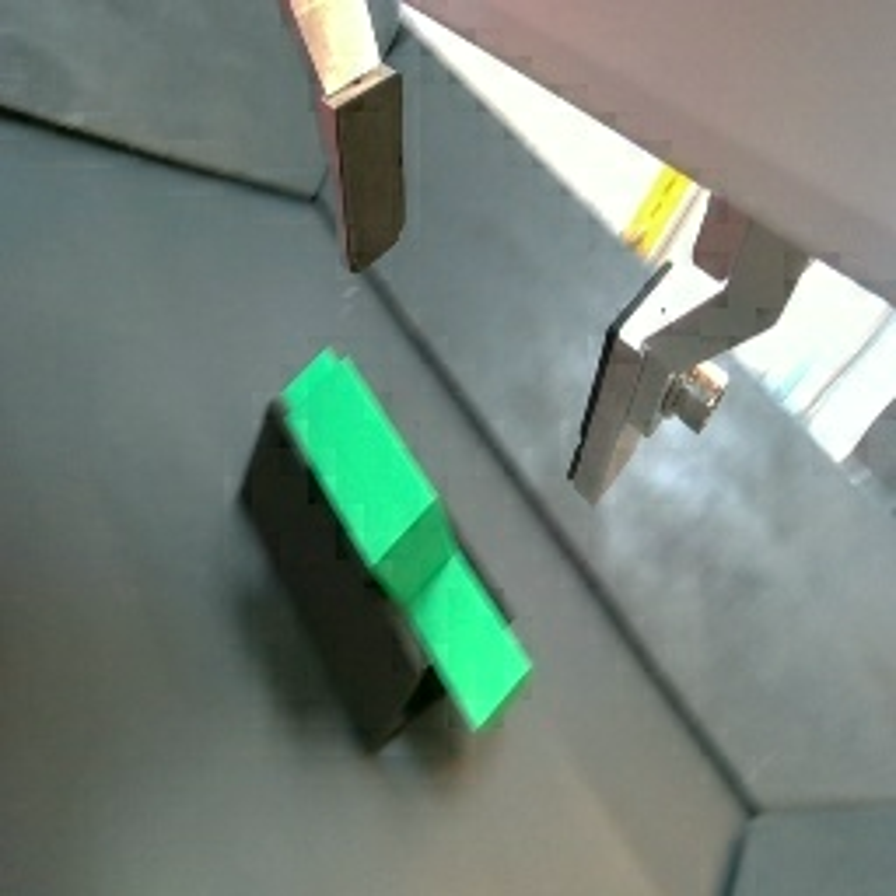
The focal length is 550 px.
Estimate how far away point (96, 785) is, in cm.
17.6
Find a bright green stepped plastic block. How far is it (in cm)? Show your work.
Location: (379, 495)
Opposite edges: (365, 562), (443, 516)
Span in the image = √((443 − 365)² + (562 − 516)²) = 91 px
Real span ≈ 3.3 cm
Distance from the camera = focal length × real span / span in the image = 550 × 3.3 / 91 = 19.9 cm
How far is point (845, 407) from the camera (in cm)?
48.5
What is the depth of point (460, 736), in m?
0.27
